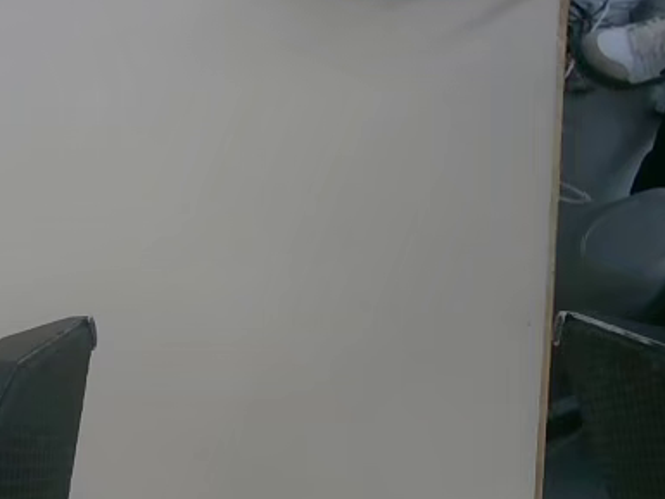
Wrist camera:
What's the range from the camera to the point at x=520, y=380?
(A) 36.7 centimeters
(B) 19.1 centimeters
(B) 19.1 centimeters
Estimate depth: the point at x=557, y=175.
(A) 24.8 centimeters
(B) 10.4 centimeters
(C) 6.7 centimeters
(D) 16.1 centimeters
(A) 24.8 centimeters
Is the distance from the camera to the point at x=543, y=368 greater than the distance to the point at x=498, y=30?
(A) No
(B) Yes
(A) No
